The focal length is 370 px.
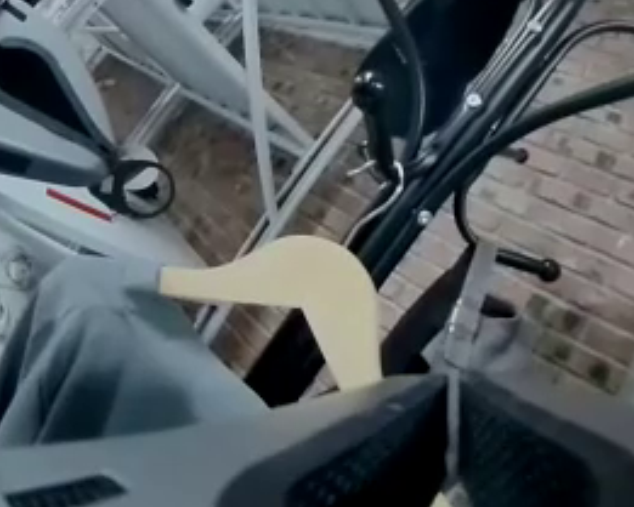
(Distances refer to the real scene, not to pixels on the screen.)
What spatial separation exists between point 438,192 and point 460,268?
7.2 centimetres

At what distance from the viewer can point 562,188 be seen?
2.079 feet

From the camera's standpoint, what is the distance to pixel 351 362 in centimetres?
22.0

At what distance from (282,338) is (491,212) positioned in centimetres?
58.2

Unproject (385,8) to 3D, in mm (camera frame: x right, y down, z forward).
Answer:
(46, -210, 271)

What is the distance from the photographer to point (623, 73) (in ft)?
1.952

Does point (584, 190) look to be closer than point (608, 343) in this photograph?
No

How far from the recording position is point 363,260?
29.2 cm

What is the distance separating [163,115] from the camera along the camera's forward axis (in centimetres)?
153.2

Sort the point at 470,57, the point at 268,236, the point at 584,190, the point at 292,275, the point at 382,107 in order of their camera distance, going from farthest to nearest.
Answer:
the point at 268,236, the point at 584,190, the point at 470,57, the point at 292,275, the point at 382,107

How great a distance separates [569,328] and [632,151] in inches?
16.23

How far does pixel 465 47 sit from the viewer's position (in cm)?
36.8

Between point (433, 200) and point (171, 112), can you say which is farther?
point (171, 112)

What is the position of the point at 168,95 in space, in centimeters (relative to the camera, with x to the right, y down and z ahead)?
(-65.0, -62.1, 150.3)

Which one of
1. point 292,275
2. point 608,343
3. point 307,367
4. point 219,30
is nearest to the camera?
point 292,275

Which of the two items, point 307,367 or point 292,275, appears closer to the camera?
point 292,275

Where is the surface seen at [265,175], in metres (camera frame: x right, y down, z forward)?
(-0.117, -0.168, 0.835)

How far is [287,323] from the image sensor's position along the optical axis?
31.1 cm

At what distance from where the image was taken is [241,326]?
1003 mm

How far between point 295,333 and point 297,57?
125.6 centimetres

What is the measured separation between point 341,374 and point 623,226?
0.658 metres

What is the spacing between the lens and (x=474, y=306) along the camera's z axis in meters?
0.255

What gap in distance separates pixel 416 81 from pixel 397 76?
0.272 feet
